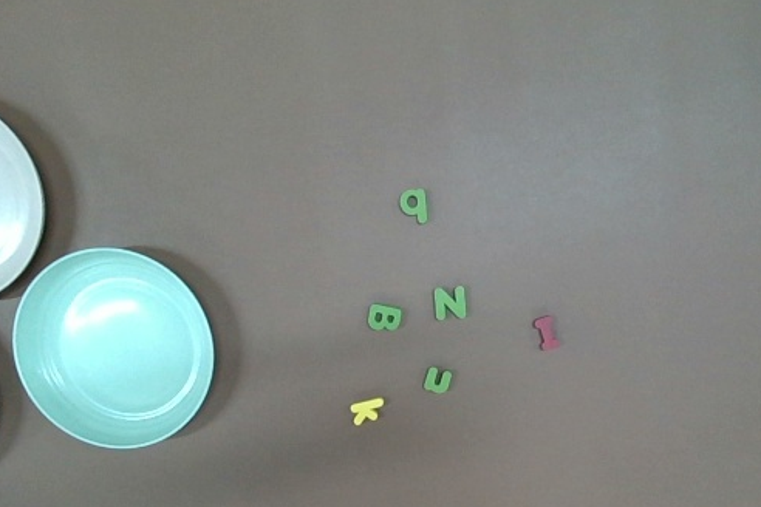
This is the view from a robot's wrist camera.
The mint green plate: how wide?
1: 35.5 centimetres 2: 64.0 centimetres 3: 19.7 centimetres
Answer: 3
what is distance of the mint green plate to the camera
1: 304.5 centimetres 2: 176.5 centimetres 3: 59.3 centimetres 4: 102.3 centimetres
Answer: 3
Please tell me the depth of the small green letter near [413, 198] as seen from the camera.
1: 57.1 centimetres 2: 27.7 centimetres
Answer: 1
